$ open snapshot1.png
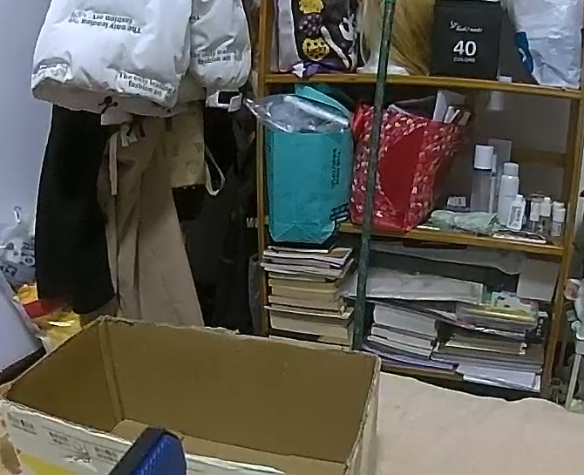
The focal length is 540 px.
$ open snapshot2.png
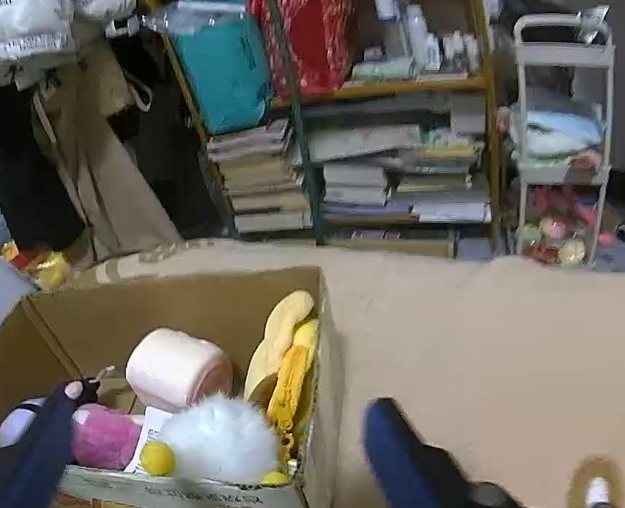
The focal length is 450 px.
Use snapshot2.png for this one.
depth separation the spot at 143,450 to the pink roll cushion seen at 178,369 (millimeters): 94
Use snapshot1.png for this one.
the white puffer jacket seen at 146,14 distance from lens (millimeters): 877
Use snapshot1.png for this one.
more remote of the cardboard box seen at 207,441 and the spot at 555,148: spot at 555,148
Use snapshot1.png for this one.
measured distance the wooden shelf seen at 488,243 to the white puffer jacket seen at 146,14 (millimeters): 803
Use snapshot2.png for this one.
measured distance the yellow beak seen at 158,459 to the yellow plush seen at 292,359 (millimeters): 93
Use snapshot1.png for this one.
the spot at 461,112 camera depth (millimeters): 1056
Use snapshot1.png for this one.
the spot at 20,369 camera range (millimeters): 1309
